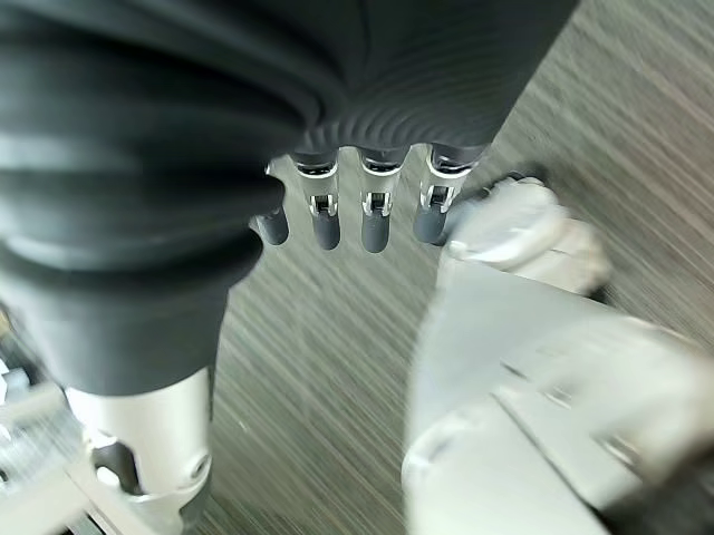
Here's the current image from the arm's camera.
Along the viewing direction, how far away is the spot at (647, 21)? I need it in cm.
Roughly 49.9 cm.

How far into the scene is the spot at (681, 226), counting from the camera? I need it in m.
Looks like 0.536 m.

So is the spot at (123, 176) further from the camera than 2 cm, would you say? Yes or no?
Yes.

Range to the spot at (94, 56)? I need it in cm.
It's 3.7 cm away.

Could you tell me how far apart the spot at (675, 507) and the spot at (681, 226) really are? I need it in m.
0.590 m

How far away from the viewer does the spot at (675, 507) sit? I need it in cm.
The depth is 13.4 cm.

